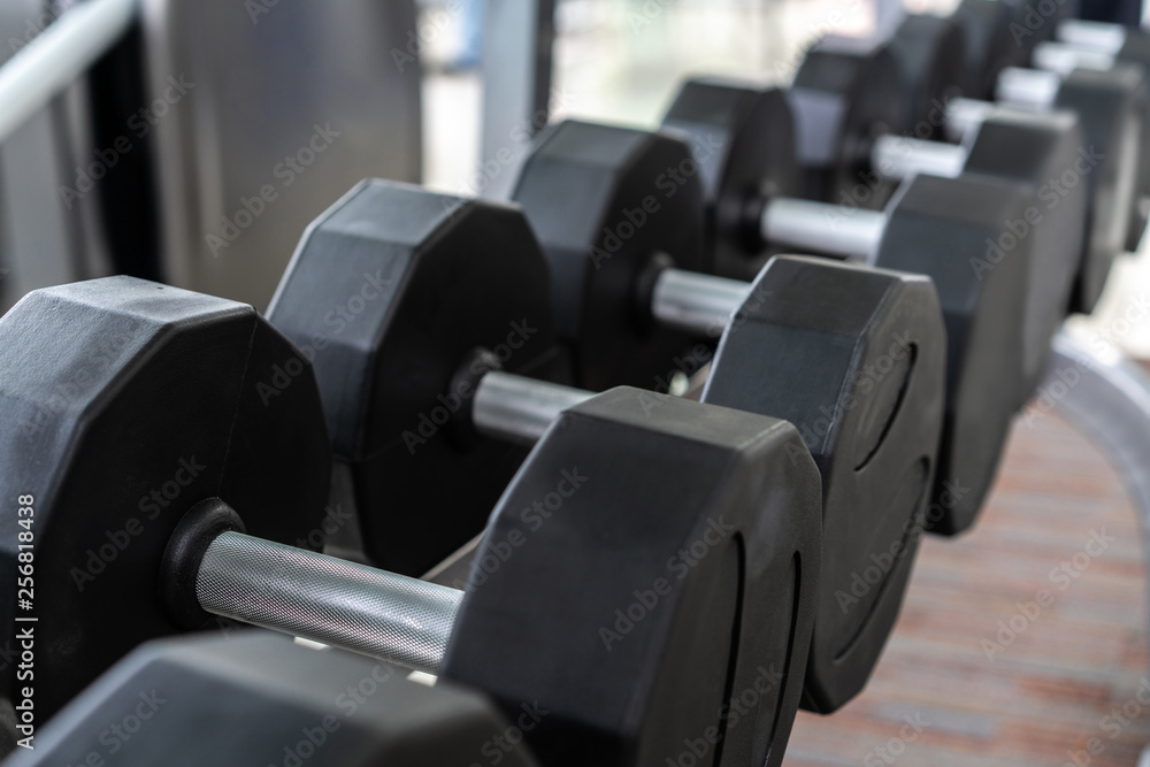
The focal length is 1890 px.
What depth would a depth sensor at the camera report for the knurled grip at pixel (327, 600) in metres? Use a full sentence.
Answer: The camera's distance to the knurled grip at pixel (327, 600) comes out to 0.710 metres.
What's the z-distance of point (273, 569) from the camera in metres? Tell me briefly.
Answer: The distance from the camera to point (273, 569) is 0.723 metres.
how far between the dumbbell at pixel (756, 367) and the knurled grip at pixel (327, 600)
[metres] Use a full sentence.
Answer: Measured point to point, the dumbbell at pixel (756, 367) and the knurled grip at pixel (327, 600) are 0.198 metres apart.
